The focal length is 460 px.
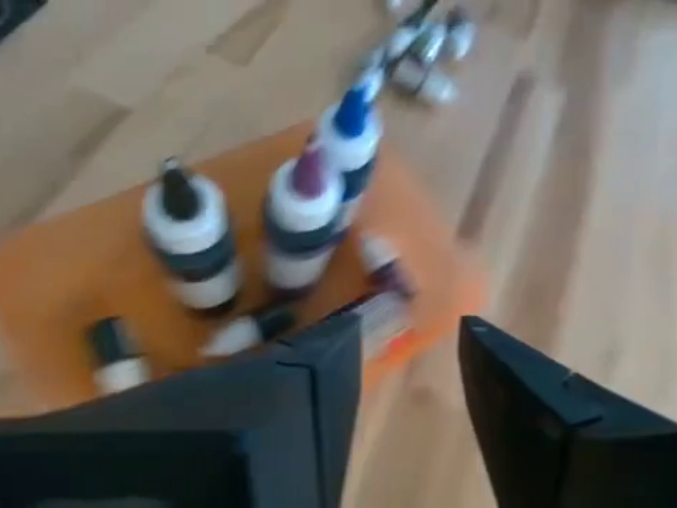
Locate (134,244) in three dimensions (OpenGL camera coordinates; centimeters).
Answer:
(-11.1, 0.5, -25.8)

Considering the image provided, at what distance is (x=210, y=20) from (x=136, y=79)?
74mm

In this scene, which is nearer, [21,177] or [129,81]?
[21,177]

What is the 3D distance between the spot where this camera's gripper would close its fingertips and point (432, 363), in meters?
0.164

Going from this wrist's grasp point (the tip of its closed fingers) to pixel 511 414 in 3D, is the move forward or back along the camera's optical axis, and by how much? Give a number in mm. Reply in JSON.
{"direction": "back", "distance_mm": 35}

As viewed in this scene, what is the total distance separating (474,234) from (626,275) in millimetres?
117

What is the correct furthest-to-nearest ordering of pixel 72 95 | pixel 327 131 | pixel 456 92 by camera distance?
pixel 456 92
pixel 72 95
pixel 327 131

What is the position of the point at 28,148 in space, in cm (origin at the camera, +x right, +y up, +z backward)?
(-17.8, 6.1, -27.5)

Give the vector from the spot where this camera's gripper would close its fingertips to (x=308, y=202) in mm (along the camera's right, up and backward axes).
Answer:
(-30, 39, -72)

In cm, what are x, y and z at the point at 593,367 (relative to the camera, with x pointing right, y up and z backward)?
(16.1, -7.2, -27.7)

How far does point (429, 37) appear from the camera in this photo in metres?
0.342

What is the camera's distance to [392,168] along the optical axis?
31.1cm

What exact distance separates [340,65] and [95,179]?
184 millimetres

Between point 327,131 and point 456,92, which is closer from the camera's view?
point 327,131

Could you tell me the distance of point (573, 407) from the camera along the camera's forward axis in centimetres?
6.1

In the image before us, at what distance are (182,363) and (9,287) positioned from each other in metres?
0.097

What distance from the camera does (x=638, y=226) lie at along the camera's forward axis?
0.329 meters

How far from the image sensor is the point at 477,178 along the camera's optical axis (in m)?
0.320

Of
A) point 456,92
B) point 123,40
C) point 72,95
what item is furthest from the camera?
point 456,92

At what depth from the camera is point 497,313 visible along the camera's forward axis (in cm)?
28.1

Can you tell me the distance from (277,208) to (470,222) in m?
0.166

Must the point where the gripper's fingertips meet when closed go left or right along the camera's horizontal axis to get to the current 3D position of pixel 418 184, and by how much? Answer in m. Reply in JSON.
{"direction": "right", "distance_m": 0.036}

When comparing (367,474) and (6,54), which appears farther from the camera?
(6,54)

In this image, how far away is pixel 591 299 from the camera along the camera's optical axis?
29.6 centimetres

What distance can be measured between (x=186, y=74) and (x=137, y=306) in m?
0.164

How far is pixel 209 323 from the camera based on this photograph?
0.803ft

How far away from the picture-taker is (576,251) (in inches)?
12.19
